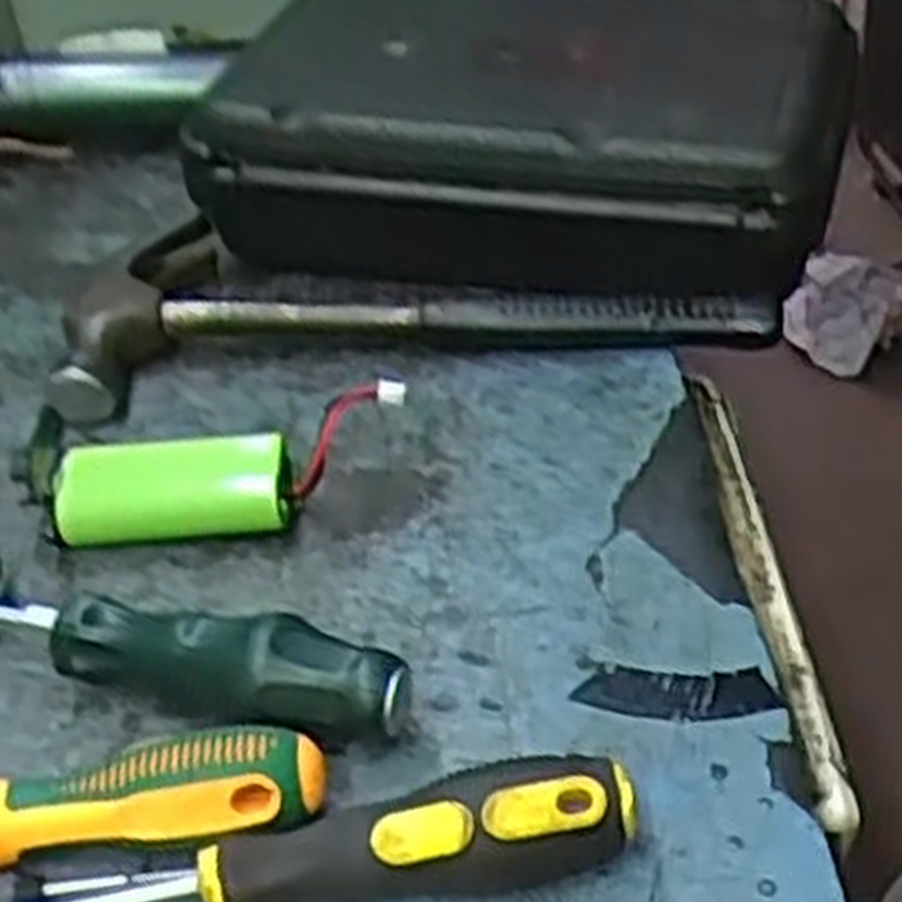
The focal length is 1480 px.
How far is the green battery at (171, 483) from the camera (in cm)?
45.6
